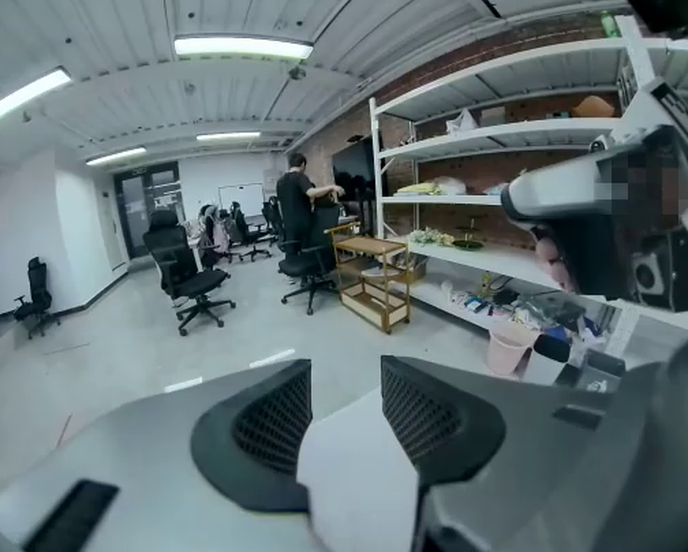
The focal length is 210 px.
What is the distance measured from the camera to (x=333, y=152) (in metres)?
3.303

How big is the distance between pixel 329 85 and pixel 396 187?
181.0cm

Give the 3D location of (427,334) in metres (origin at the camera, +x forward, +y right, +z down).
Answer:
(1.572, 0.667, 0.472)

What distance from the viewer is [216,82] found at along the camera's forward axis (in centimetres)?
180.5

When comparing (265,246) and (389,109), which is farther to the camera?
(265,246)

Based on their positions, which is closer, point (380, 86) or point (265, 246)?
point (380, 86)

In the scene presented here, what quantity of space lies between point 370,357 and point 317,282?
112.8 cm

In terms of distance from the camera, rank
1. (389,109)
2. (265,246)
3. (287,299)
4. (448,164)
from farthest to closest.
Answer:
1. (265,246)
2. (287,299)
3. (448,164)
4. (389,109)

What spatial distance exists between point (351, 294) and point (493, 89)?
219.1cm

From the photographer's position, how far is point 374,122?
1.599 metres

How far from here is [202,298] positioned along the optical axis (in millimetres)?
1946

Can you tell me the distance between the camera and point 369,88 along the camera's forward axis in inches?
79.71

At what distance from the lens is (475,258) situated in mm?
1295

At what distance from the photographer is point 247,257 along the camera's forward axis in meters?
4.257

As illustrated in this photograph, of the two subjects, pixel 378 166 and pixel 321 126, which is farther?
pixel 321 126

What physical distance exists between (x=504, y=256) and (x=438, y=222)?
950 mm

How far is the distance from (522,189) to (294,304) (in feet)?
7.310

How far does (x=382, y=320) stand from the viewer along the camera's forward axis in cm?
160.0

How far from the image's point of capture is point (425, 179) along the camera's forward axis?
2.025 metres

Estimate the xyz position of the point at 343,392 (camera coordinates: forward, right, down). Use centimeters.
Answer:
(114.9, -0.4, 69.2)

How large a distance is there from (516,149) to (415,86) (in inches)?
52.05

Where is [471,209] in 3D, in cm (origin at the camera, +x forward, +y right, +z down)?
(176.3, 125.2, -63.0)

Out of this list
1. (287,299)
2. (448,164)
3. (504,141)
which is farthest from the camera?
(287,299)
